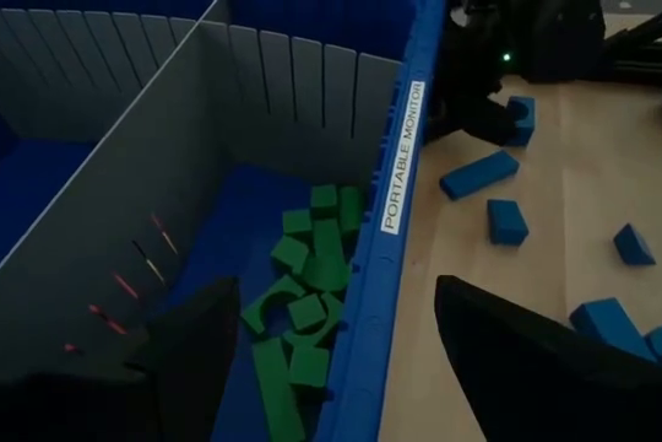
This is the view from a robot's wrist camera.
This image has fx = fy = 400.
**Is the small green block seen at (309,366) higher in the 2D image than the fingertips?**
no

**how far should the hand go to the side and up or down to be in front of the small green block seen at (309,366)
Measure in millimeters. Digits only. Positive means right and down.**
[-8, 156]

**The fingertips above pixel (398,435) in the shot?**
yes

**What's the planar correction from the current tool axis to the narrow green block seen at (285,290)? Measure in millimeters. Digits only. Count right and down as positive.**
[-31, 137]

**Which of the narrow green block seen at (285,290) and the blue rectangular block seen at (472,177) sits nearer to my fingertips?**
narrow green block

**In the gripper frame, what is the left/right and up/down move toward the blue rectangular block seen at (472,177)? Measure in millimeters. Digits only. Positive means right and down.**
[182, 50]

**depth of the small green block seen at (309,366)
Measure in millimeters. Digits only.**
313

